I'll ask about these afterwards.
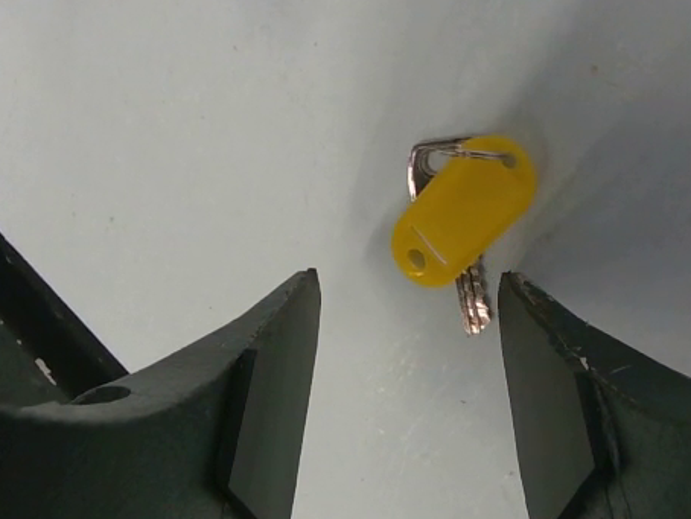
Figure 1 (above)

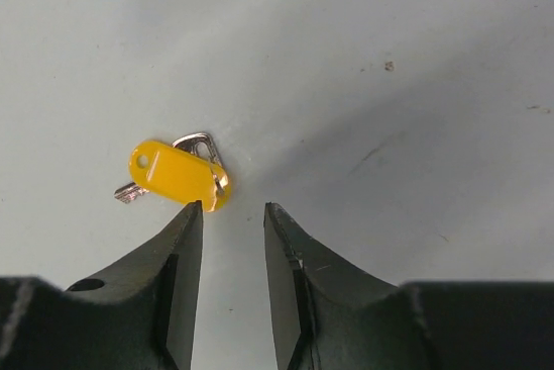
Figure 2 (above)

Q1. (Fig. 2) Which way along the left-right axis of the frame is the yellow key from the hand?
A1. left

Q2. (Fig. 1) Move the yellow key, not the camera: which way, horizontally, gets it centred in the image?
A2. left

